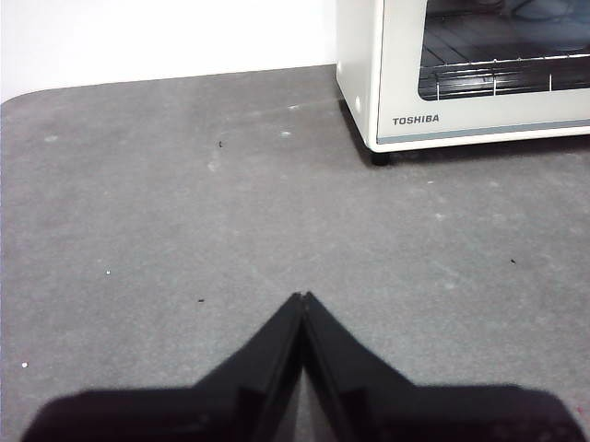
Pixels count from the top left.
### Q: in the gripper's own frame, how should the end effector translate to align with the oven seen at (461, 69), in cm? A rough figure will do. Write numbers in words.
Thirteen centimetres right, seven centimetres up

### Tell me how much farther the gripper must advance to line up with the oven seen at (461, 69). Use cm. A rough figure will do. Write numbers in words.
Twenty-six centimetres

